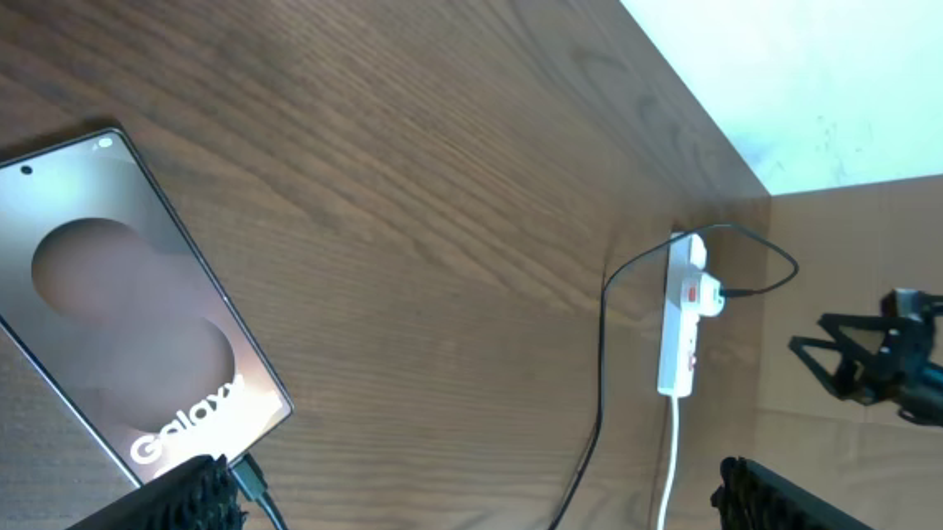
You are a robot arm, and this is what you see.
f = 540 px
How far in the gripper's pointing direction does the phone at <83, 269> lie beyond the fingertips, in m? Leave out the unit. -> 0.134
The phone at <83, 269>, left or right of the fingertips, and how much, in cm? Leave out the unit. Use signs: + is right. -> -16.8
